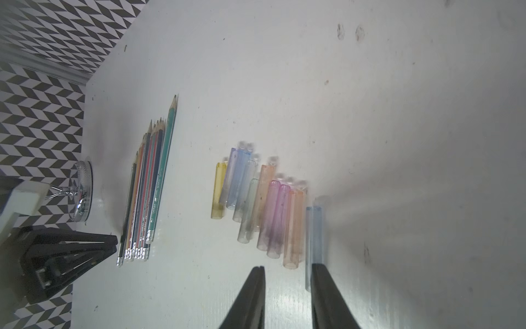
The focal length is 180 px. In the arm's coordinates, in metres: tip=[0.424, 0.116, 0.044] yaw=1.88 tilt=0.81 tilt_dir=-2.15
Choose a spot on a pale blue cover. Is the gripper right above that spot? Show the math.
Pale blue cover: pixel (312, 236)
Going straight down, the gripper lands at: (304, 261)
Offset right in the picture ≈ 0.006 m
Offset up in the picture ≈ 0.016 m
Picture right, in the arm's axes = (cos(yaw), sin(yaw)) = (cos(1.88), sin(1.88)) = (-0.304, 0.953)
Picture up, in the arm's axes = (-sin(yaw), cos(yaw)) = (-0.953, -0.304)
Move = offset right × picture right + offset up × picture up = 0.006 × (-0.304, 0.953) + 0.016 × (-0.953, -0.304) = (-0.017, 0.001) m
New position = tip + move = (0.424, 0.116) + (-0.017, 0.001) = (0.407, 0.117) m
Length of the move = √((-0.017)² + 0.001²) = 0.017 m
Lined up (within 0.02 m)? 0.017 < 0.02, so yes
